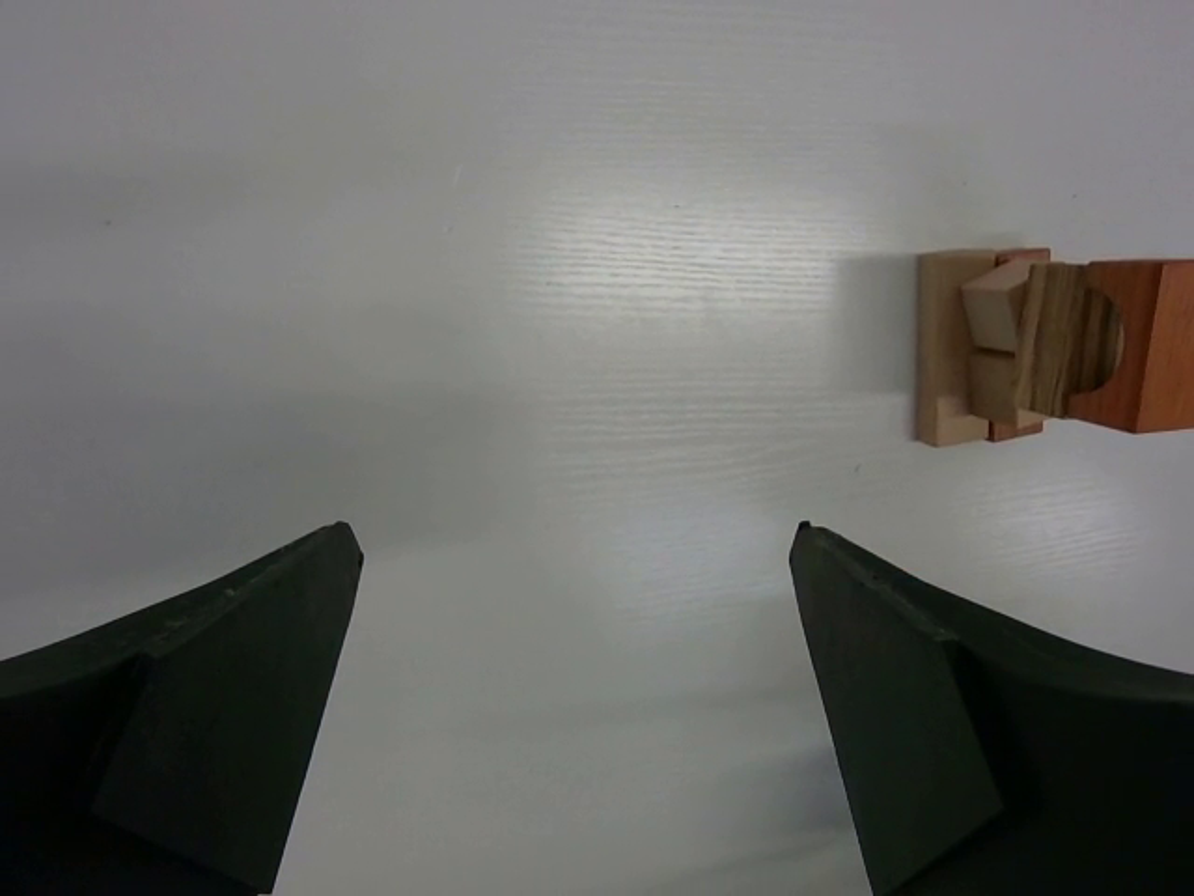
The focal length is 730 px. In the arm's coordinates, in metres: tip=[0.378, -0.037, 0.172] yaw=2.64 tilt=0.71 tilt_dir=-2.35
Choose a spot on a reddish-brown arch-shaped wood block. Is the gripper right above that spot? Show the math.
Reddish-brown arch-shaped wood block: at (1146, 396)
Where the gripper would land: (495, 419)
Error right in the picture: about 0.217 m
Error up in the picture: about 0.014 m
Picture right, in the arm's axes = (cos(yaw), sin(yaw)) = (cos(2.64), sin(2.64)) = (-0.877, 0.481)
Picture up, in the arm's axes = (-sin(yaw), cos(yaw)) = (-0.481, -0.877)
Move = error right * picture right + error up * picture up = 0.217 * (-0.877, 0.481) + 0.014 * (-0.481, -0.877) = (-0.197, 0.092) m
Target = tip + move = (0.378, -0.037) + (-0.197, 0.092) = (0.181, 0.055) m
Distance to move = sqrt((-0.197)^2 + 0.092^2) = 0.217 m
Lined up (within 0.02 m)? 0.217 >= 0.02, so no
